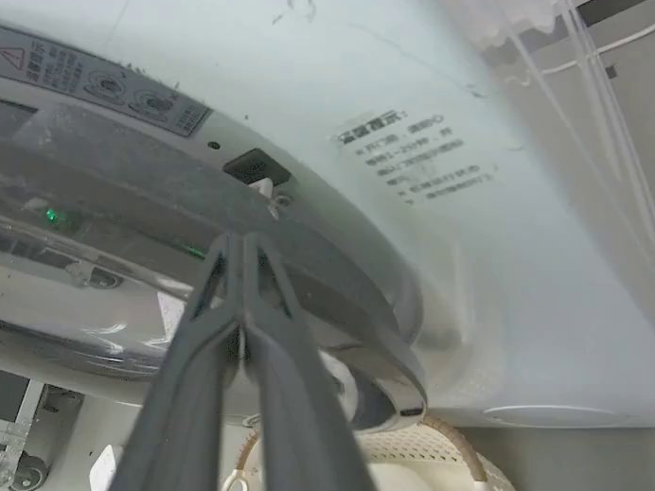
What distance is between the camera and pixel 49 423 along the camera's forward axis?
1214mm

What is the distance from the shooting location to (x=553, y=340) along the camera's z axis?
0.28 m

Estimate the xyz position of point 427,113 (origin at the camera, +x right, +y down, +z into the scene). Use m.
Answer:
(0.027, -0.037, 0.135)

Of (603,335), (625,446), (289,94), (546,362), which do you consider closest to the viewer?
(289,94)

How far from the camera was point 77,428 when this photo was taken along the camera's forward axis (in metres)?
1.14

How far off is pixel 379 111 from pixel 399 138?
0.01 meters

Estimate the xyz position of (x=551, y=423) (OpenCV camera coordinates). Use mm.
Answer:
(208, 168, 492)

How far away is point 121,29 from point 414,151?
0.09m

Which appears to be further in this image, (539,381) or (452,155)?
(539,381)

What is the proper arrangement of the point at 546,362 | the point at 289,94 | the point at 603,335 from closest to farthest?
the point at 289,94 → the point at 603,335 → the point at 546,362

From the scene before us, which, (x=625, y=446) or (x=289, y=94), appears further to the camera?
(x=625, y=446)

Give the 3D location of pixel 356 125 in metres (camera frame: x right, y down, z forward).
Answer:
(0.008, -0.036, 0.141)

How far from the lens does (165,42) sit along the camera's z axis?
116 millimetres

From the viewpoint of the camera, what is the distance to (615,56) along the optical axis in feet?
2.23

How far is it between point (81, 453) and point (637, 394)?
116.7 cm

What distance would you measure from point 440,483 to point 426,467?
2.1 centimetres

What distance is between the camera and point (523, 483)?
0.53 meters

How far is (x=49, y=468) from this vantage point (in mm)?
1126

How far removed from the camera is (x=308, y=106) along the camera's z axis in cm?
13.6

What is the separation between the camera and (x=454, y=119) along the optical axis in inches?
5.37

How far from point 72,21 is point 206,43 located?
37 millimetres

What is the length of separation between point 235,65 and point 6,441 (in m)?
1.10
